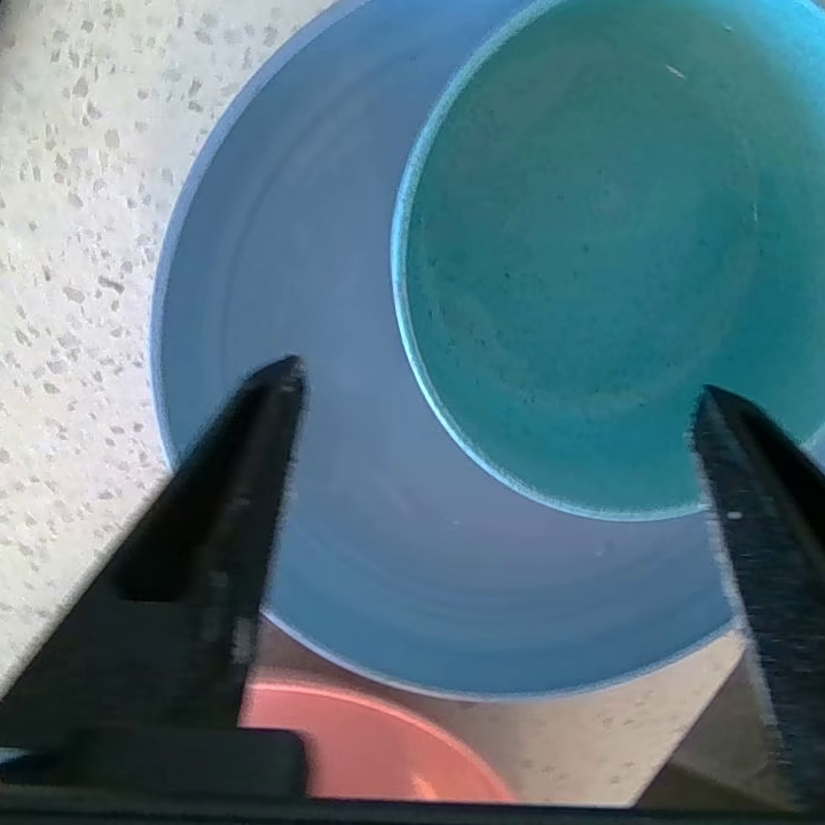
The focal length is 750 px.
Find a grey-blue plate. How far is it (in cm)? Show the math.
Pixel: (336, 539)
Edges: (285, 43), (507, 698)
Size in pixels = √((507 - 285)² + (698 - 43)²) = 692 px
Physical size ≈ 17.4 cm
Depth = focal length × physical size / size in pixels = 750 × 17.4 / 692 = 18.9 cm
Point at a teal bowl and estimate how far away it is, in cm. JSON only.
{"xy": [644, 251], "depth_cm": 19.9}
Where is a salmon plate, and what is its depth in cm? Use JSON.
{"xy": [371, 757], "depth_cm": 22.9}
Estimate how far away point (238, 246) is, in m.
0.17
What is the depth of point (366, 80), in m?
0.17
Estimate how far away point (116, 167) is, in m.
0.17
